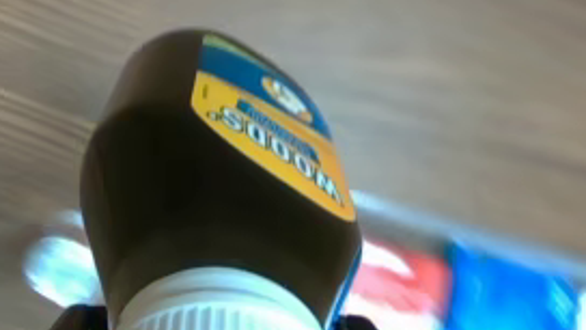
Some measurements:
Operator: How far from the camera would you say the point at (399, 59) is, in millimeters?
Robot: approximately 495 mm
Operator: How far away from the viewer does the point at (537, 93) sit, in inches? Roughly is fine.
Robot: approximately 21 in
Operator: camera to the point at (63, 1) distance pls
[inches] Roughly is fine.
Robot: approximately 17 in
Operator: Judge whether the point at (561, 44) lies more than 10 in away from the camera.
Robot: yes
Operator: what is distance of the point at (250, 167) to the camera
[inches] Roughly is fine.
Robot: approximately 4 in
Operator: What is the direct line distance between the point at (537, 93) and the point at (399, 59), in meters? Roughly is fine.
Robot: approximately 0.11 m
